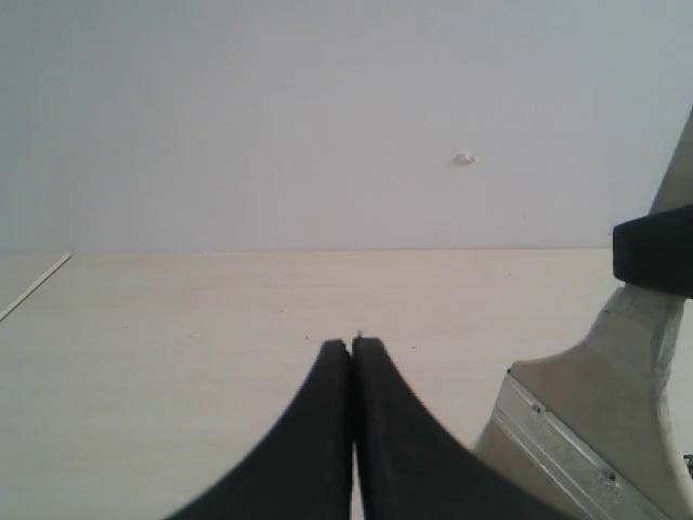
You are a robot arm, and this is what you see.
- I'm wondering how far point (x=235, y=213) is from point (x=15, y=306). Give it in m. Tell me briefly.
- Just about 0.264 meters.
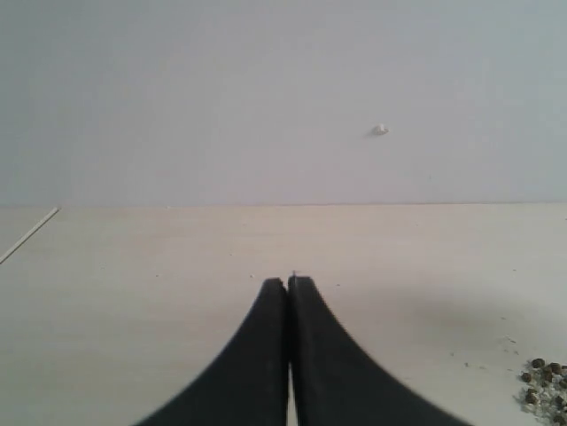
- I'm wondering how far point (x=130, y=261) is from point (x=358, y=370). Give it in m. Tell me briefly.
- Just about 0.535 meters.
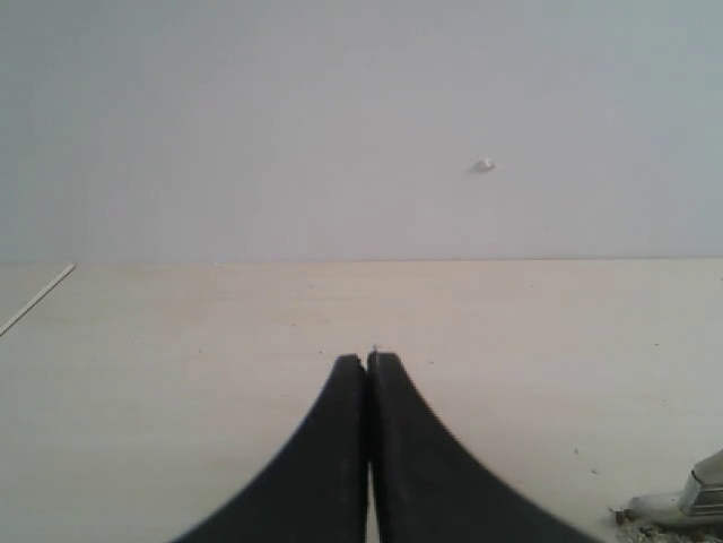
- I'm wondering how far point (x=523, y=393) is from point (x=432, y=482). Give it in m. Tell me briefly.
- Just about 0.424 meters.
